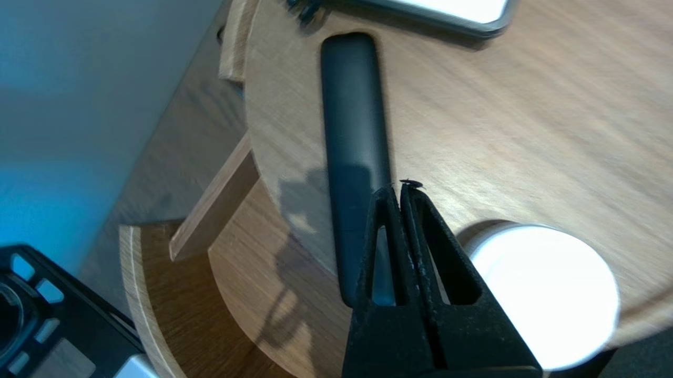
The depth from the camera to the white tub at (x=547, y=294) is 0.197 meters.
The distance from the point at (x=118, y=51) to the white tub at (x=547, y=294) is 0.850 meters.
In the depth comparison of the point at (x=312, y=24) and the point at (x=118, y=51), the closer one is the point at (x=312, y=24).
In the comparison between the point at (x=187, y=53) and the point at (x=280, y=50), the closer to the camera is the point at (x=280, y=50).
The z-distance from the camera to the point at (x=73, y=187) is 0.814 meters.
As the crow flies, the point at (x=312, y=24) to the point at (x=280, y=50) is 0.034 meters.
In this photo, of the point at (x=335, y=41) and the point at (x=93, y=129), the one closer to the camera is the point at (x=335, y=41).
